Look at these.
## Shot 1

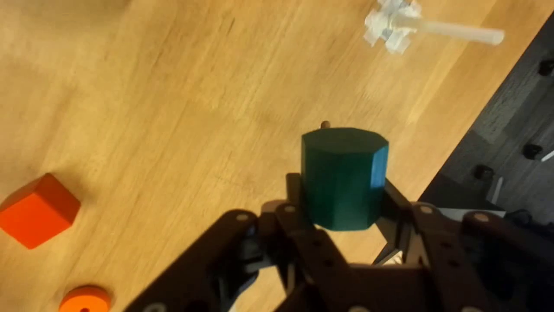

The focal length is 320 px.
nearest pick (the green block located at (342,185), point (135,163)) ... The green block located at (342,185).
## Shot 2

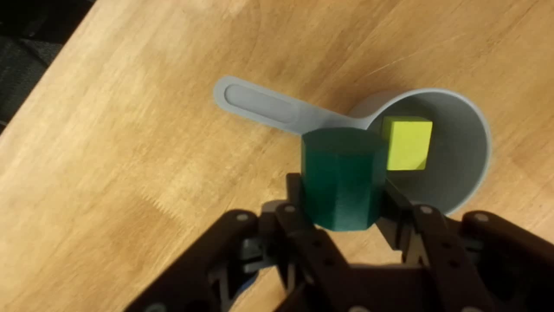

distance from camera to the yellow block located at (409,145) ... 0.196 m.
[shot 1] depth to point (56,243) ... 0.245 m.
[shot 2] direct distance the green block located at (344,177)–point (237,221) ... 0.052 m.
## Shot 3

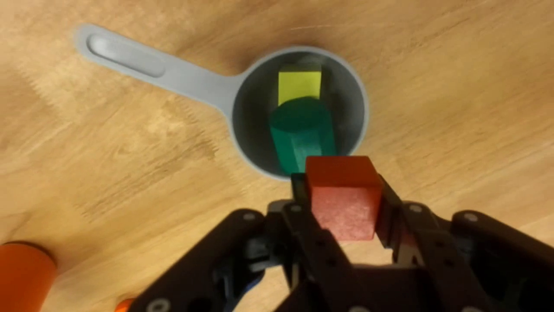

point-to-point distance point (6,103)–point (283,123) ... 0.204 m.
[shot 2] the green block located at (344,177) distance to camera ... 0.139 m.
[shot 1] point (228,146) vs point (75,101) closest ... Point (75,101).
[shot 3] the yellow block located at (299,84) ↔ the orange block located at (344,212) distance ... 0.095 m.
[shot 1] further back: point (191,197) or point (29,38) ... Point (191,197).
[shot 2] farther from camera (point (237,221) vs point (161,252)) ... Point (161,252).
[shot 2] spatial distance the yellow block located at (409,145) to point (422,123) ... 0.015 m.
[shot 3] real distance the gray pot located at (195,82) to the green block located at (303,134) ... 0.068 m.
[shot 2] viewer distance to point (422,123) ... 0.192 m.
